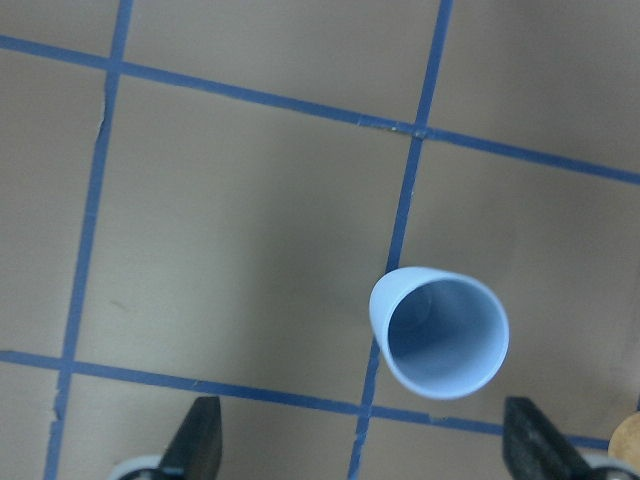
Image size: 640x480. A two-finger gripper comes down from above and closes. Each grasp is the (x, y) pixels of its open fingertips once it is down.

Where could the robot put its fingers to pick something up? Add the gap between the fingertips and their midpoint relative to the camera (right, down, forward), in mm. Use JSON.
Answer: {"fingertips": [[393, 379], [481, 277]], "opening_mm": 90, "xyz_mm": [73, 59, 313]}

